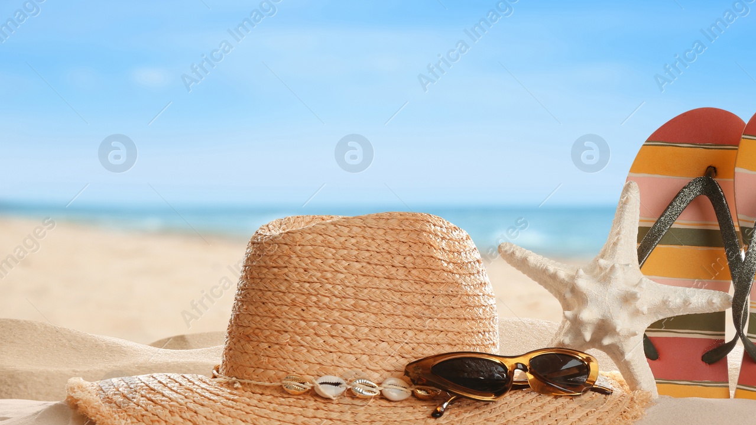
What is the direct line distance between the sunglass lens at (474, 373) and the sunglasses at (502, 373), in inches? 0.8 in
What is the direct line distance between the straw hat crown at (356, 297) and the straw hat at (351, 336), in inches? 1.1 in
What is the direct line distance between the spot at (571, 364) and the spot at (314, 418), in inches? 7.1 in
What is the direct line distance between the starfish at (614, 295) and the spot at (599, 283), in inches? 0.6 in
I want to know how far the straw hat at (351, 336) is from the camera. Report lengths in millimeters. 542 mm
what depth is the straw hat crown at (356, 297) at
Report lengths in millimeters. 547 mm
